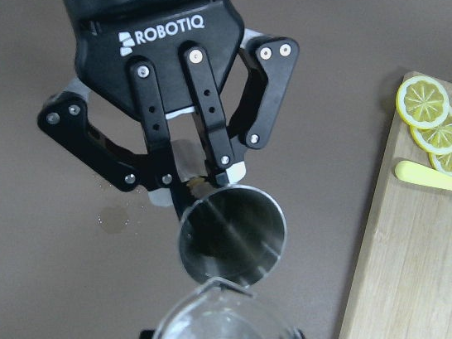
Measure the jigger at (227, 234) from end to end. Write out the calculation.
True span ≈ 4.6 cm
Endpoints: (180, 230), (285, 240)
Span in pixels = sqrt((285 - 180)^2 + (240 - 230)^2) = 105 px
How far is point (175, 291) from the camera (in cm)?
39.9
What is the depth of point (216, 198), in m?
0.184
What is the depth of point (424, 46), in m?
0.444
